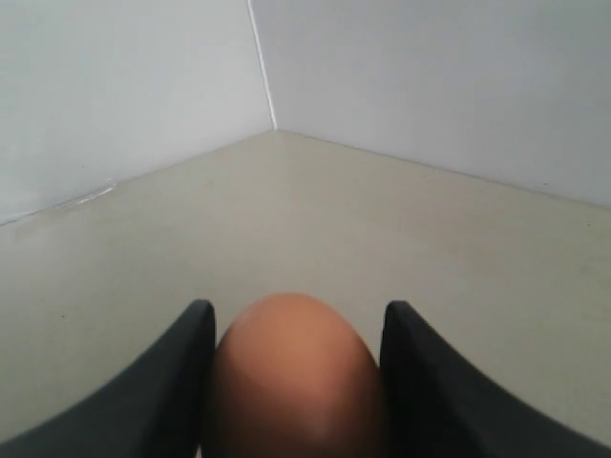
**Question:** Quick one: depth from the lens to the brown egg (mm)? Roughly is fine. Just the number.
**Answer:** 90

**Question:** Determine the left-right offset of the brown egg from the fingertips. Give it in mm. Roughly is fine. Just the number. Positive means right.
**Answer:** -1

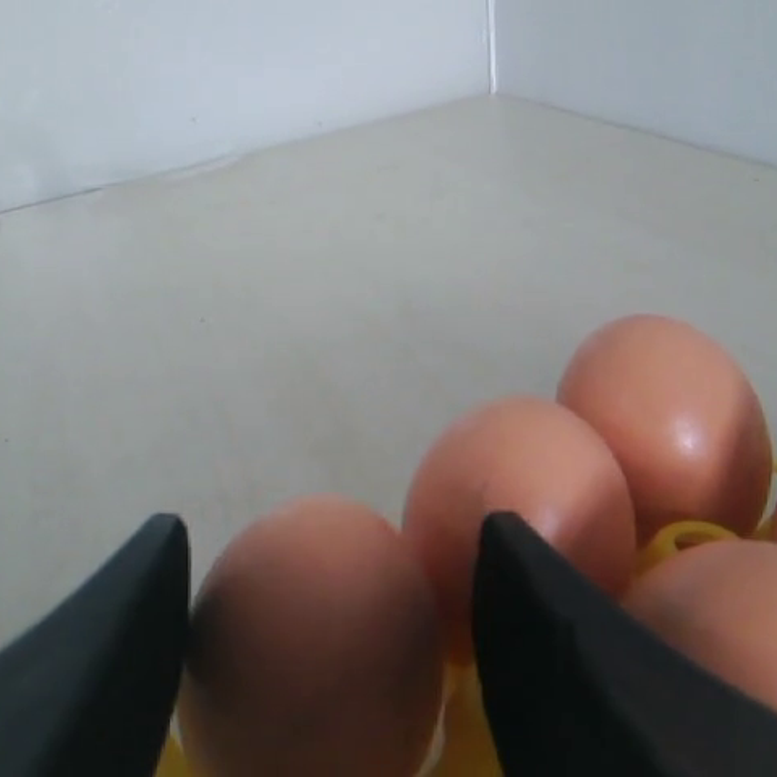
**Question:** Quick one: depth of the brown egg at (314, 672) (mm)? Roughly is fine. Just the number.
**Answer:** 103

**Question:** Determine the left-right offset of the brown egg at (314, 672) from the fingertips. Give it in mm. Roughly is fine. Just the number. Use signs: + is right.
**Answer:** -3

